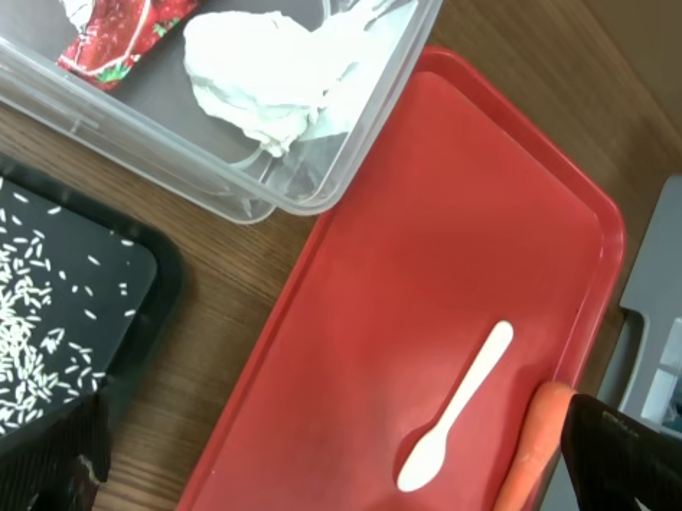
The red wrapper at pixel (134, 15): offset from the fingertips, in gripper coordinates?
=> Left: 108 mm, up: 77 mm, forward: 204 mm.
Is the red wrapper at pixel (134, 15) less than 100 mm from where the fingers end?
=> No.
